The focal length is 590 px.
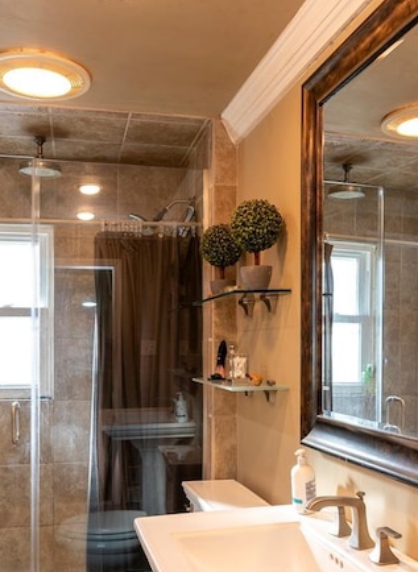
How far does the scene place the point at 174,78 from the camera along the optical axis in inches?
87.5

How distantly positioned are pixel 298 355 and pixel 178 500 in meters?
1.17

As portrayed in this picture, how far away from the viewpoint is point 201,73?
219 centimetres

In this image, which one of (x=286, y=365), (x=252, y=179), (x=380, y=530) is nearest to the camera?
(x=380, y=530)

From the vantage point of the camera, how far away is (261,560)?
1.44 m

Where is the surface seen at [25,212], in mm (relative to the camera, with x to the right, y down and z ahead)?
(-904, -342, 2983)

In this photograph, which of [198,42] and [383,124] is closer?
[383,124]

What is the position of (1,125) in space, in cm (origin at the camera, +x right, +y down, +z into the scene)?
(-91, -68, 273)

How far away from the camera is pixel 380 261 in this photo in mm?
1476

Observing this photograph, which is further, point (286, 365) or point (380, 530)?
point (286, 365)

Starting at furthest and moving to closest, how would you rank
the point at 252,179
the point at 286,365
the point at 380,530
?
the point at 252,179 > the point at 286,365 > the point at 380,530

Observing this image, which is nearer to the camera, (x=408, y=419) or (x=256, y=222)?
(x=408, y=419)

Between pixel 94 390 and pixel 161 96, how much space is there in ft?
4.38

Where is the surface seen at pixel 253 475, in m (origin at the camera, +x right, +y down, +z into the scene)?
(0.18, 0.74, 2.22)

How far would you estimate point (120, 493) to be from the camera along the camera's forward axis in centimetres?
272

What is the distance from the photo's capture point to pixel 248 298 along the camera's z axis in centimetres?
228

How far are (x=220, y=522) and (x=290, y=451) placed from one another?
0.46 meters

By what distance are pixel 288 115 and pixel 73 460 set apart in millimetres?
1844

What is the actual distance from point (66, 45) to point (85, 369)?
1.42 metres

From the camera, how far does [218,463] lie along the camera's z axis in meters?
2.43

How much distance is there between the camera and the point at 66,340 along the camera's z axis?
2.83 m

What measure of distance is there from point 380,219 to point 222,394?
123 cm

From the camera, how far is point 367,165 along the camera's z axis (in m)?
1.56
